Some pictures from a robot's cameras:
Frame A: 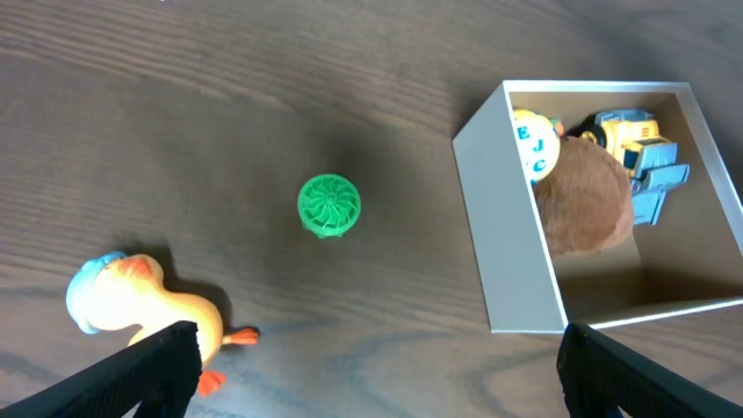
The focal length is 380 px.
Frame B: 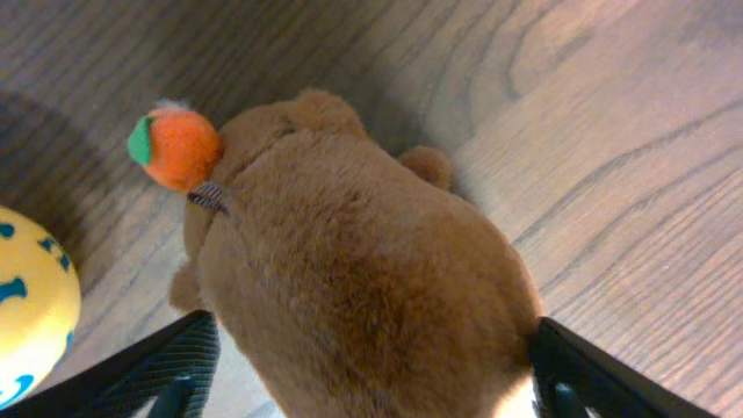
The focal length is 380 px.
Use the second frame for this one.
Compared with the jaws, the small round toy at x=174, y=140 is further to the left in the image.
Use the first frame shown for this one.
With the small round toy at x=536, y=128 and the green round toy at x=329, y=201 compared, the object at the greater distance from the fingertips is the small round toy.
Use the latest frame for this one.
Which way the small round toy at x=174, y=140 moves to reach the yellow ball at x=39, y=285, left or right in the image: left.
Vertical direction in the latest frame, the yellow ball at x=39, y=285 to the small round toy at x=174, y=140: up.
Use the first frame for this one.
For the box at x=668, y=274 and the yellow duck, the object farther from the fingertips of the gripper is the box.
